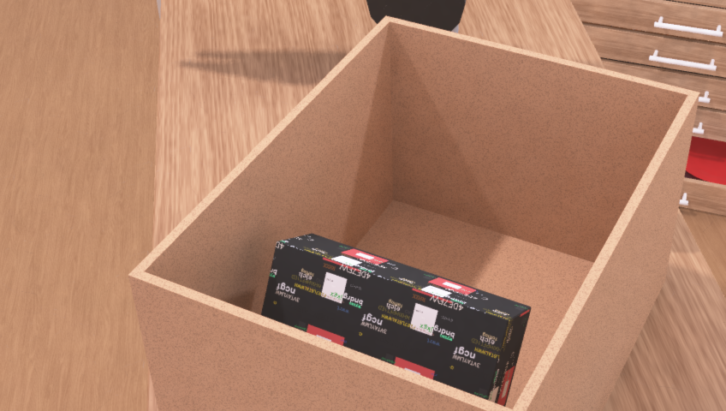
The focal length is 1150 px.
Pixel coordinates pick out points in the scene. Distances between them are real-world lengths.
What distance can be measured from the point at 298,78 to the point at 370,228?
30.6 cm

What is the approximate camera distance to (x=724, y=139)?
259.9cm

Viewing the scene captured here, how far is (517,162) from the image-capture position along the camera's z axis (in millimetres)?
1103

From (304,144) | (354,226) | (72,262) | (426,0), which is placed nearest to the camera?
(304,144)

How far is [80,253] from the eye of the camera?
2.517 m

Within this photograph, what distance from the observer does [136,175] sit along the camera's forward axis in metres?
2.729

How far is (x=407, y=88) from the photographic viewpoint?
1115 millimetres

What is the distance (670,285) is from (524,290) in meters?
0.143

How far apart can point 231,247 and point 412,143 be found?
0.292 meters

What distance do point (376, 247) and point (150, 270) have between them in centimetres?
37.1

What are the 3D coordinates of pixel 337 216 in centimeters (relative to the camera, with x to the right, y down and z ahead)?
(-2.4, 1.0, 109.9)

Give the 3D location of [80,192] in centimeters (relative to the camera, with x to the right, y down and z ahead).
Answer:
(-66.3, -3.1, 268.6)

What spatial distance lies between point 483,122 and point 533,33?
1.377 ft

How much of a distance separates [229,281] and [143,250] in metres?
1.623

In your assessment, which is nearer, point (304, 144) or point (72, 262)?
point (304, 144)

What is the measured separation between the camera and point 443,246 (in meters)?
1.157

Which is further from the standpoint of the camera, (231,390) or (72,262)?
(72,262)

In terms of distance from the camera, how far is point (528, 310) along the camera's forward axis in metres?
0.885

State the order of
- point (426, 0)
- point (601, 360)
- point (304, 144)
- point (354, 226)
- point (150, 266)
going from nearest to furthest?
point (150, 266), point (601, 360), point (304, 144), point (354, 226), point (426, 0)

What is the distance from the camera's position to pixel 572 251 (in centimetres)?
113.6

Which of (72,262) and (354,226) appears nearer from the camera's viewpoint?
(354,226)

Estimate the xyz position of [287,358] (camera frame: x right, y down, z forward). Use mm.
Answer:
(-52, 105, 784)

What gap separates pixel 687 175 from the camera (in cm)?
264.6
